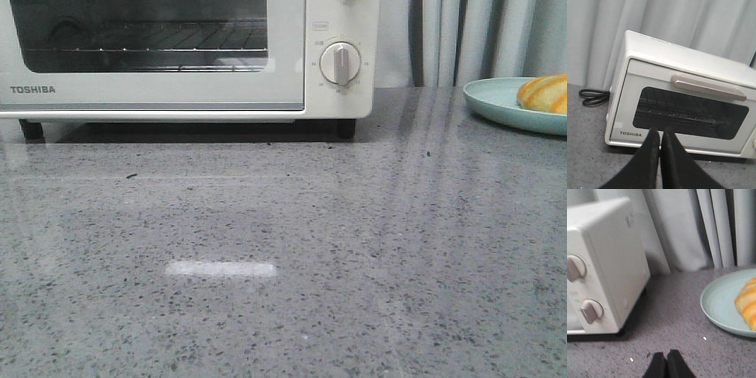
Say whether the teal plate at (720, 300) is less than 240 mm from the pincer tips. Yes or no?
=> No
